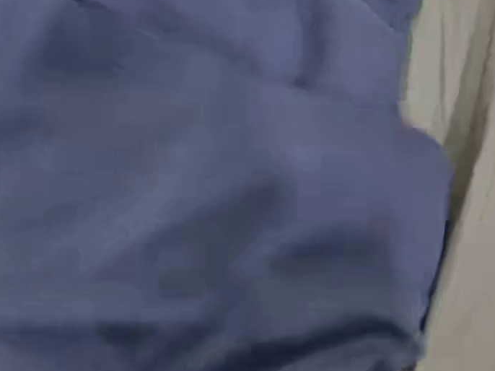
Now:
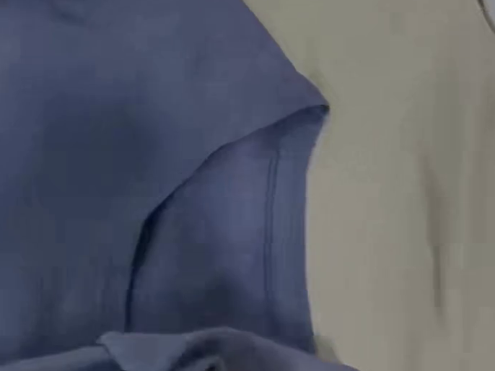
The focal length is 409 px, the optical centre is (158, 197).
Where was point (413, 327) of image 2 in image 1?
out of view
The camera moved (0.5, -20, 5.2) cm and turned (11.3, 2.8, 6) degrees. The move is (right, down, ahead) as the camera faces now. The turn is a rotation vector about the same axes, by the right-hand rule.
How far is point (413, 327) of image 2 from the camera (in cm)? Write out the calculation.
In image 1: out of view, so can't triangulate
Depth by eye ≈ 13.5 cm
